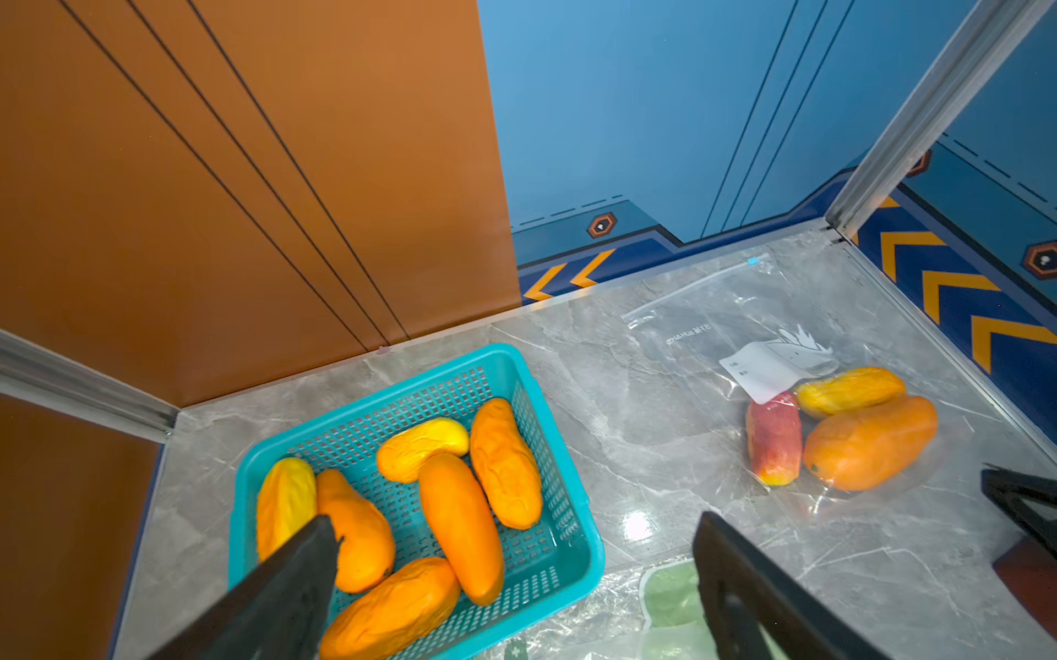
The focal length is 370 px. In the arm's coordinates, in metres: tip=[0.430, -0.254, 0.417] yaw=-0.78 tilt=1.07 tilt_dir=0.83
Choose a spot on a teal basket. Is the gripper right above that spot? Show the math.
Teal basket: pixel (552, 555)
Going straight down, the gripper lands at: (544, 579)
Gap right in the image: about 0.010 m
Gap up in the image: about 0.023 m
Image right, in the arm's axes = (cos(yaw), sin(yaw)) = (cos(-0.78), sin(-0.78)) = (0.711, -0.703)
Image up, in the arm's axes = (-sin(yaw), cos(yaw)) = (0.703, 0.711)
Move = gap right * image right + gap up * image up = 0.010 * (0.711, -0.703) + 0.023 * (0.703, 0.711) = (0.023, 0.009) m
New position = tip + move = (0.430, -0.254) + (0.023, 0.009) = (0.453, -0.245) m
Distance to move = sqrt(0.023^2 + 0.009^2) = 0.025 m
Lined up (within 0.02 m)? 0.025 >= 0.02, so no
